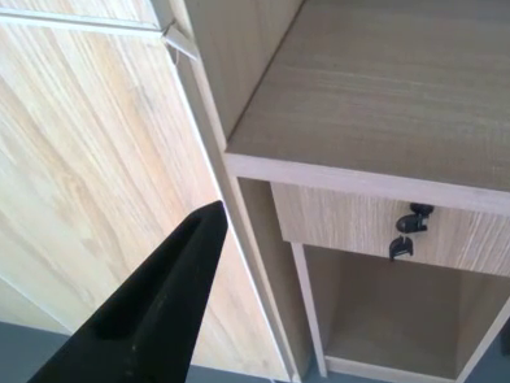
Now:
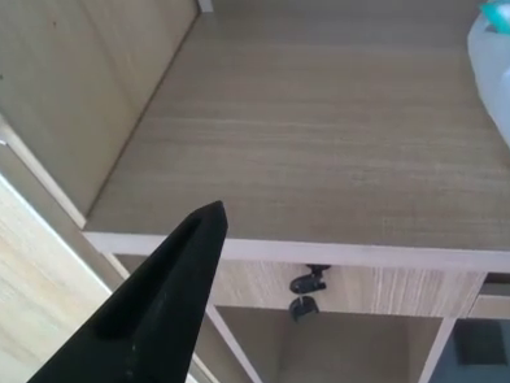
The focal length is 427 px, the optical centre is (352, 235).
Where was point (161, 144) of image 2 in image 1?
[288, 89]
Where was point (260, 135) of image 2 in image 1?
[376, 89]
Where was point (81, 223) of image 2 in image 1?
[223, 146]
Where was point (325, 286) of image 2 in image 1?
[425, 228]
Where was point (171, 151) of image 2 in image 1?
[298, 95]
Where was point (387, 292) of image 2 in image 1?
[476, 245]
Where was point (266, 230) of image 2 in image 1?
[386, 167]
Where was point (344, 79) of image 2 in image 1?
[451, 48]
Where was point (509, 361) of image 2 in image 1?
out of view
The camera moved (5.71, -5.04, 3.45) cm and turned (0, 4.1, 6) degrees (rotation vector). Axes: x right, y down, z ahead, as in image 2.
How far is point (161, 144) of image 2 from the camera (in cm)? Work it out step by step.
In image 1: (288, 89)
Lens distortion: small
Without the rotation = (288, 89) rotated by (0, -4.1, -6) degrees = (241, 96)
Shift in x = 241 - 161 = 80 px
Pixels from centre = 241 - 352 = -111 px
Depth = (focal length · move right - pixels from centre · move ahead) / shift = (427 · 5.71 - (-111) · 3.45) / 80 = (2438.17 - (-382.95)) / 80 = 2821.12 / 80 = 35.3 cm
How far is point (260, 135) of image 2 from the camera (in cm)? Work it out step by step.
In image 1: (376, 89)
Lens distortion: small
Without the rotation = (376, 89) rotated by (0, -4.1, -6) degrees = (330, 89)
Shift in x = 330 - 260 = 70 px
Pixels from centre = 330 - 352 = -22 px
Depth = (focal length · move right - pixels from centre · move ahead) / shift = (427 · 5.71 - (-22) · 3.45) / 70 = (2438.17 - (-75.9)) / 70 = 2514.07 / 70 = 35.9 cm
